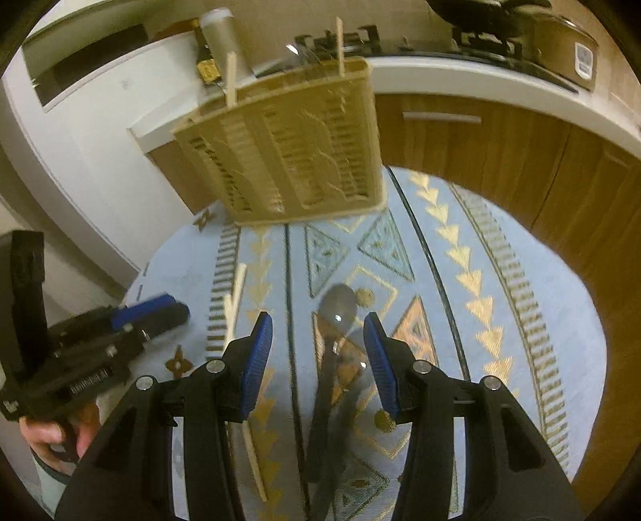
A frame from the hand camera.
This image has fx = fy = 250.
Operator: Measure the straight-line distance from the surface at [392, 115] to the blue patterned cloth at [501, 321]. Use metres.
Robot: 0.366 m.
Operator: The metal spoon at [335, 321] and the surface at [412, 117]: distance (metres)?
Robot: 0.367 m.
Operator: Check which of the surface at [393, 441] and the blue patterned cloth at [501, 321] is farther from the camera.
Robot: The blue patterned cloth at [501, 321].
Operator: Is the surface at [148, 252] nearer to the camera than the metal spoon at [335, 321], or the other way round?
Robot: The metal spoon at [335, 321].
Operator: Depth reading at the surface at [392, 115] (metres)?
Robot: 0.362 m.
